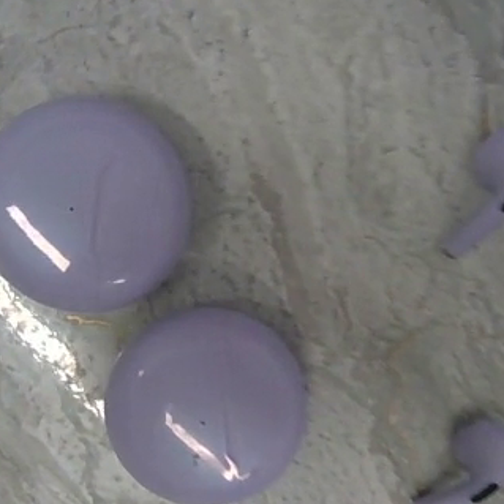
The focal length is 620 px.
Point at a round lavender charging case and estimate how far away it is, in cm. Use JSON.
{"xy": [82, 184], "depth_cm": 13.5}
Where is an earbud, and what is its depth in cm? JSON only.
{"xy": [485, 451], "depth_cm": 15.8}
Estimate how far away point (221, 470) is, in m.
0.145
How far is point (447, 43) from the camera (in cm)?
14.9
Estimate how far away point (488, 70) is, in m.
0.150
